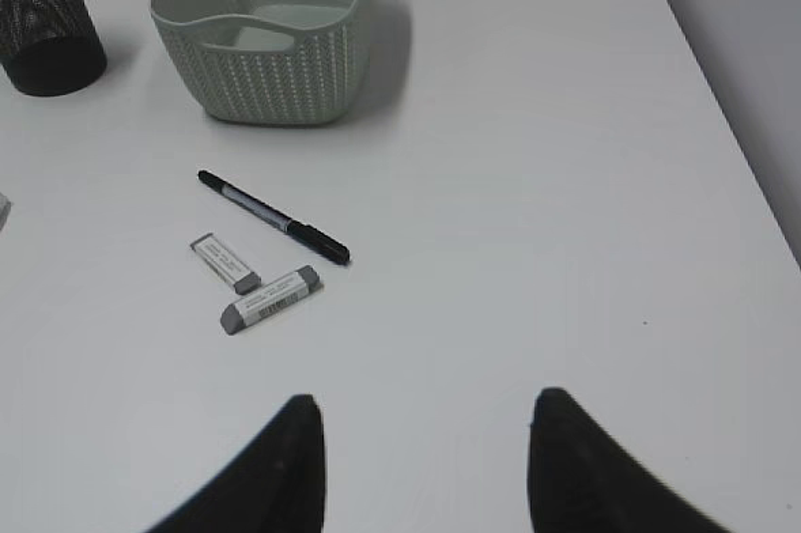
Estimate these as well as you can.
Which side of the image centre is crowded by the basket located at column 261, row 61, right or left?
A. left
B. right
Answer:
A.
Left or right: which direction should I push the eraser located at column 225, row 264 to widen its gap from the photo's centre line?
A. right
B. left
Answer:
B.
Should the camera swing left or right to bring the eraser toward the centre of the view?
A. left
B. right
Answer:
A.
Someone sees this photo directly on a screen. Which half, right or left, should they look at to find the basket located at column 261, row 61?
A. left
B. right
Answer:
A.
